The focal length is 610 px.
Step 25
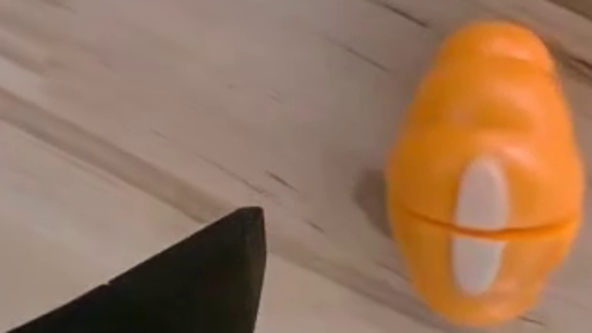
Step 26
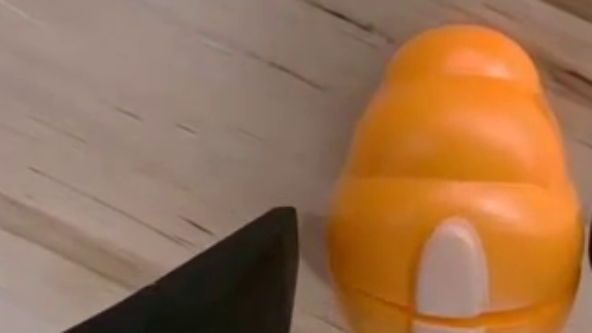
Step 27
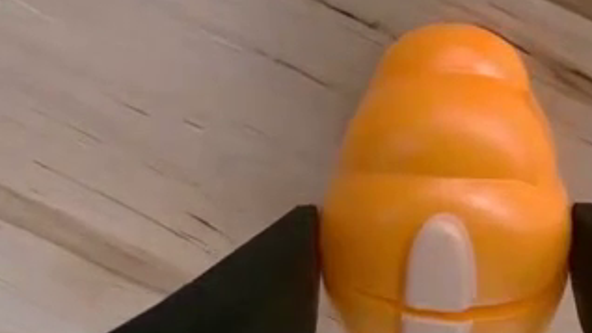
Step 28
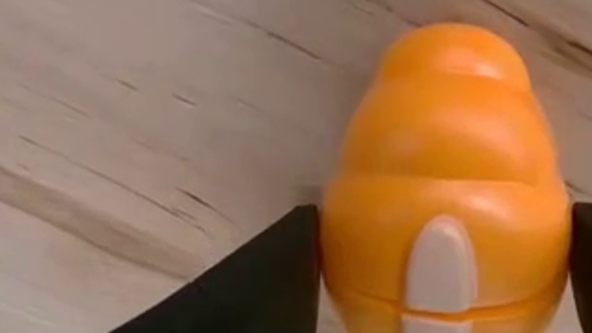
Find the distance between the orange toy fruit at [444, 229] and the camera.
~8.5 cm
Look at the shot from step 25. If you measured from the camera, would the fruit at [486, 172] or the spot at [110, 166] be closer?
The fruit at [486, 172]
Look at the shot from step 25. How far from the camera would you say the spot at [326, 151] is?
~16.0 cm
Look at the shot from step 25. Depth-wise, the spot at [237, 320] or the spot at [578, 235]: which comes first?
The spot at [237, 320]
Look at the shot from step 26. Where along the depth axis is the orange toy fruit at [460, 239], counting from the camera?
~8.5 cm
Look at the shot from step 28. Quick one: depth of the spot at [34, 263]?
~15.9 cm
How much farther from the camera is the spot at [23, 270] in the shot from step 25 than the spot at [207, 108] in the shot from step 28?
9.2 cm
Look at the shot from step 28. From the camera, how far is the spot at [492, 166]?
~8.6 cm
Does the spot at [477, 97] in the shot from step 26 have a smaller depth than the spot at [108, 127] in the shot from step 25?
Yes
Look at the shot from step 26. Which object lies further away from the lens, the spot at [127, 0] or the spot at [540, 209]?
The spot at [127, 0]
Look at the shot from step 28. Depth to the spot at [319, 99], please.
~11.6 cm
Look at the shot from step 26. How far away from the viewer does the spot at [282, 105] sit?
~11.8 cm
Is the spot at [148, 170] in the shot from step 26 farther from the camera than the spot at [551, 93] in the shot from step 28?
Yes
